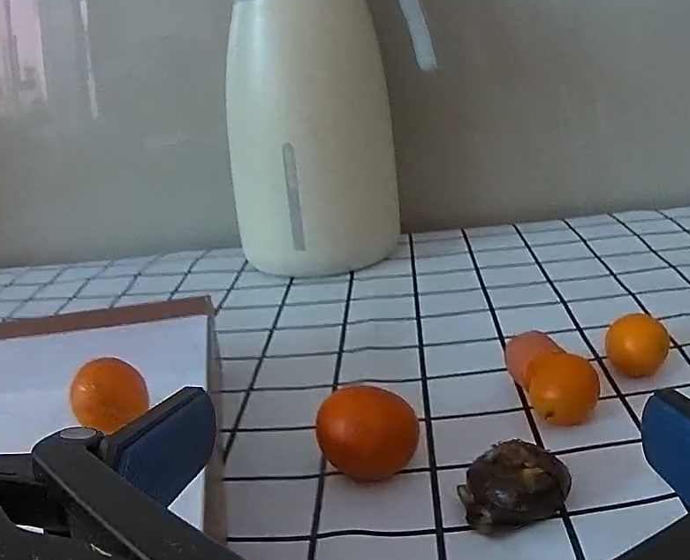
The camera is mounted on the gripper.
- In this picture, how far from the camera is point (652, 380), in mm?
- That's 310 mm.
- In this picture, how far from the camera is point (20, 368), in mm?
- That's 357 mm.
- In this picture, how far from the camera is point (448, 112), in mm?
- That's 588 mm.
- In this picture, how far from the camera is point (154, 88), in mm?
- That's 601 mm.
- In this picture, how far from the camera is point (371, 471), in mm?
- That's 260 mm.
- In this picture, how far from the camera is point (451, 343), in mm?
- That's 387 mm.
